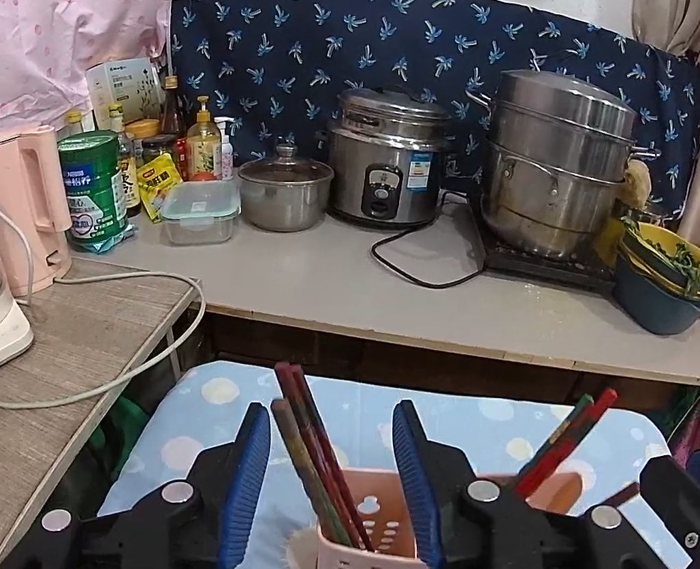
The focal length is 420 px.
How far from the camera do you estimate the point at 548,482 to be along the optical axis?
259 millimetres

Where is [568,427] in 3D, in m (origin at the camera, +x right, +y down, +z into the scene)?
(0.142, 0.090, 0.232)

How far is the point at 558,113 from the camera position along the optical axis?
594mm

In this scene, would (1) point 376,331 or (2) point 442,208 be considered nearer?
(1) point 376,331

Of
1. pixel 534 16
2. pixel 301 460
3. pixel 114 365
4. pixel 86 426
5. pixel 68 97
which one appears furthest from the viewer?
pixel 534 16

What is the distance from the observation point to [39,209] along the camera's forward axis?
0.47 meters

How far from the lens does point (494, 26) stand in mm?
824

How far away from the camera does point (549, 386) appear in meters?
0.70

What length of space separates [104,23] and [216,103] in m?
0.41

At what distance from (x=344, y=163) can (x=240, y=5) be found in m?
0.56

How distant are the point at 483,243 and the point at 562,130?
26.0 cm

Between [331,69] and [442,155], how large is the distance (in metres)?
0.39

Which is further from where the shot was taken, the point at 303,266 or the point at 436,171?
the point at 436,171

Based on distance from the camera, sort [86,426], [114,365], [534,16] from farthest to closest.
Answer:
[534,16]
[114,365]
[86,426]

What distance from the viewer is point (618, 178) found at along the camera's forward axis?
64.4 centimetres

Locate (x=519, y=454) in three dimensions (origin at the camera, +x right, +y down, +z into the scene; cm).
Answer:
(20.4, 19.9, 43.9)

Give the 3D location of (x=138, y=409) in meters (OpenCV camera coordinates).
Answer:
(-0.371, 0.218, 0.645)

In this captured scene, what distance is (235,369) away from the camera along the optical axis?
535 mm

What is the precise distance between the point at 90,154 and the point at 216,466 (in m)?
0.70

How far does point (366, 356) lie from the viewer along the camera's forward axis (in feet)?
2.25

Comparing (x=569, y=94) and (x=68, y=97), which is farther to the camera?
(x=68, y=97)

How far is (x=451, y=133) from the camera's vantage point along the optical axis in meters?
1.00

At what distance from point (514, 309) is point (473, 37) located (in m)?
0.66
